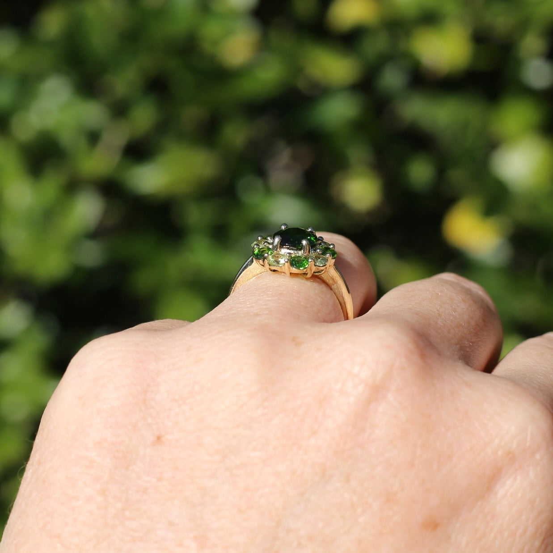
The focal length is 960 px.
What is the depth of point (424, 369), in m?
0.15
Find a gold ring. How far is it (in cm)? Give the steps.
Pixel: (296, 262)
Edges: (252, 247), (343, 276)
Span in pixels = sqrt((343 - 252)**2 + (276 - 247)**2) = 96 px
True span ~ 1.7 cm
Distance from the camera = focal length * true span / span in pixels = 960 * 1.7 / 96 = 17.0 cm
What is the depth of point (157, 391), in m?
0.15
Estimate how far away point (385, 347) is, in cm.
14.6
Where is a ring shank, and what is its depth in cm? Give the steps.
Pixel: (326, 277)
Edges: (238, 271), (350, 292)
Span in pixels = sqrt((350 - 238)**2 + (292 - 271)**2) = 114 px
True span ~ 2.0 cm
Distance from the camera = focal length * true span / span in pixels = 960 * 2.0 / 114 = 16.8 cm
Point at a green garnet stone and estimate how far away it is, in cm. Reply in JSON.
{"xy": [295, 237], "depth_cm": 17.0}
